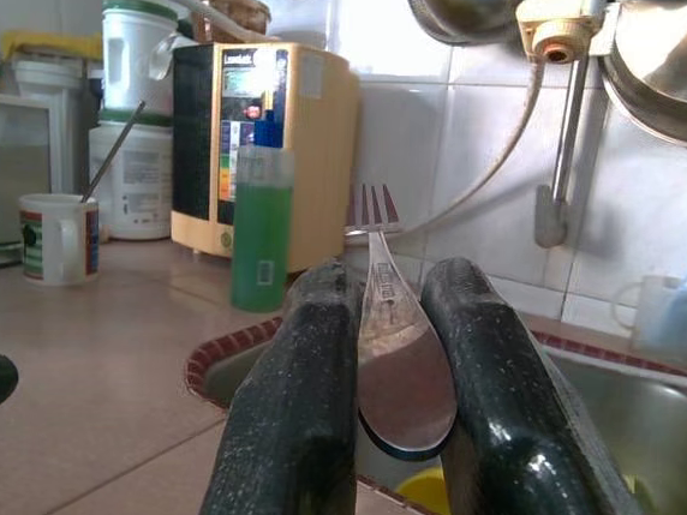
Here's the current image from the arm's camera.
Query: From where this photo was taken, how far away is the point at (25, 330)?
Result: Roughly 16.2 inches from the viewpoint.
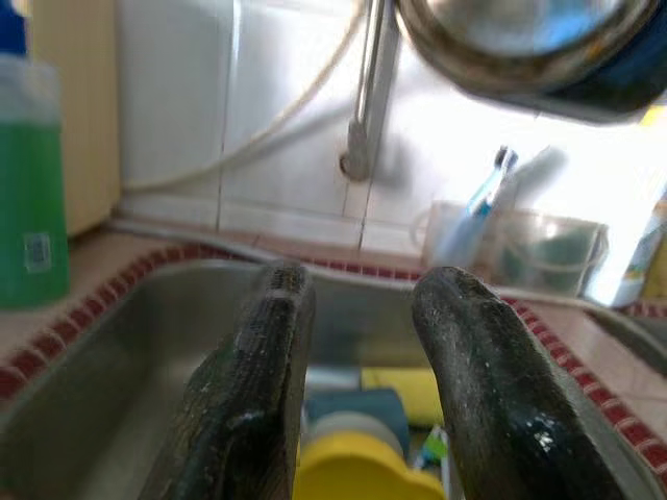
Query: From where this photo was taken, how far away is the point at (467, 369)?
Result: Roughly 2.8 inches from the viewpoint.
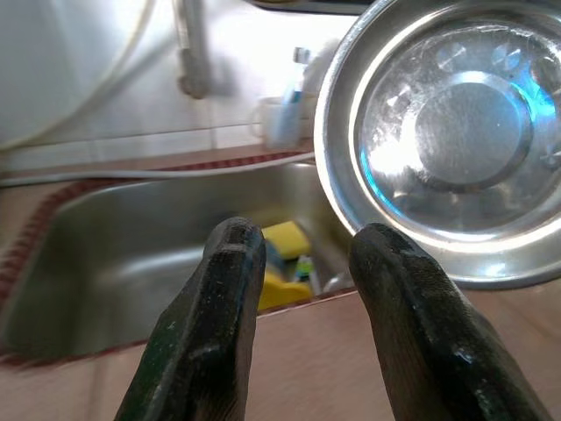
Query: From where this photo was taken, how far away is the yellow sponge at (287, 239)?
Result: Roughly 22.9 inches from the viewpoint.
